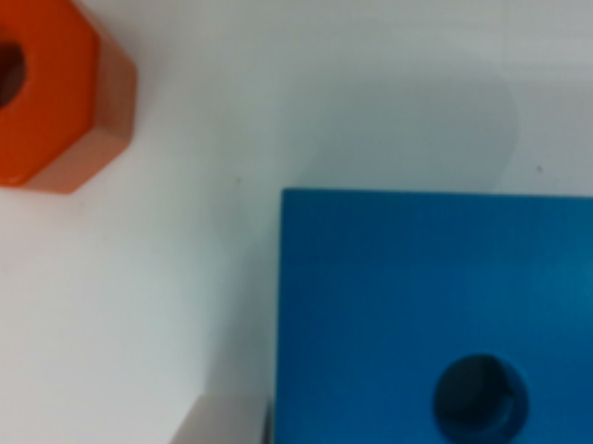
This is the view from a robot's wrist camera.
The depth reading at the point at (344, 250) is 122 millimetres.
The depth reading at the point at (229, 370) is 151 millimetres.
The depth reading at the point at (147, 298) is 152 millimetres.
